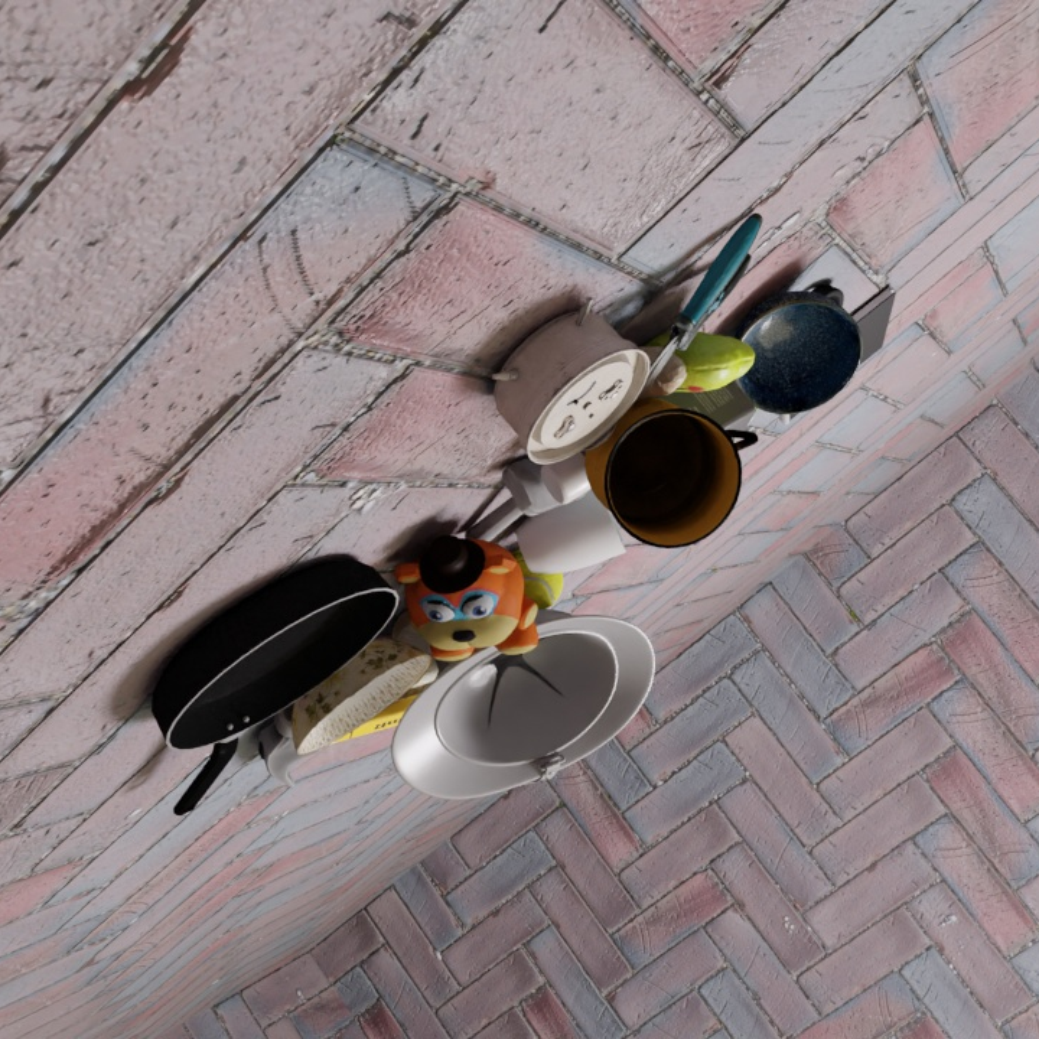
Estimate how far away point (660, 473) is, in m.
0.940
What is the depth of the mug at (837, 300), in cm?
123.5
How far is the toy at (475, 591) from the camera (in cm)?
112.8
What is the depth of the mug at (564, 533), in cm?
125.7
